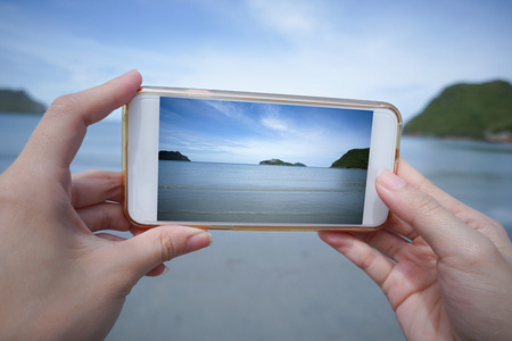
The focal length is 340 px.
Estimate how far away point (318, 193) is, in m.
0.175
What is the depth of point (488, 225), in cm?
17.8
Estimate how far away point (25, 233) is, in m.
0.127
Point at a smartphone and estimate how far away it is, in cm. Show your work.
Position in the image: (255, 159)
Endpoints: (123, 157), (396, 161)
Size in pixels = √((396 − 123)² + (161 − 157)²) = 273 px
Actual size ≈ 14.0 cm
Depth = focal length × actual size ÷ size in pixels = 340 × 14.0 ÷ 273 = 17.4 cm
